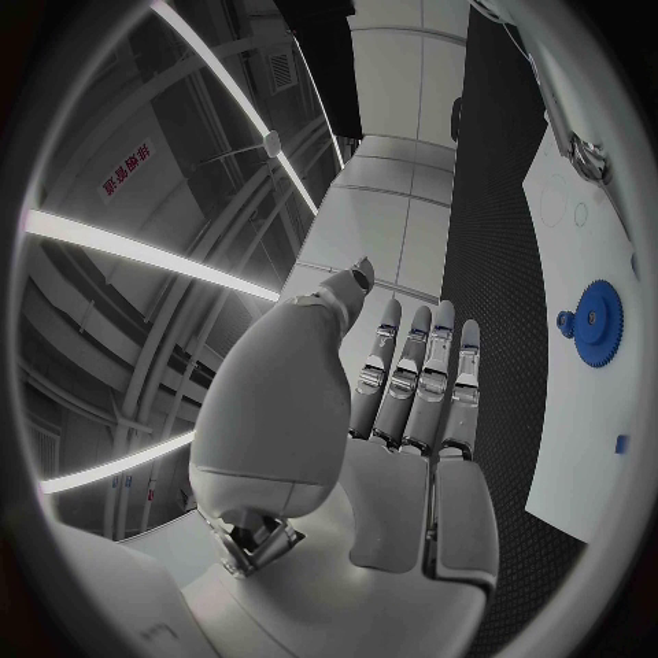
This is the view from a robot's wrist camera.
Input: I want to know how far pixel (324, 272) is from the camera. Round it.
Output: 5 feet
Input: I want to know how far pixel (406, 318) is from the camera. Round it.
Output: 4 feet
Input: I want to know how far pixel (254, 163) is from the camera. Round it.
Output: 8 feet
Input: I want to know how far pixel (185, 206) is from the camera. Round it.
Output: 6 feet
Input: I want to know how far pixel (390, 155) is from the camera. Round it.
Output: 7 feet
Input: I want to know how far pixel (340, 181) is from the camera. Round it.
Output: 6 feet
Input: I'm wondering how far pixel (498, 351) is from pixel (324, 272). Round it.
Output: 4 feet
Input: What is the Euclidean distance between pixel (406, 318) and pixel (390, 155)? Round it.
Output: 7 feet
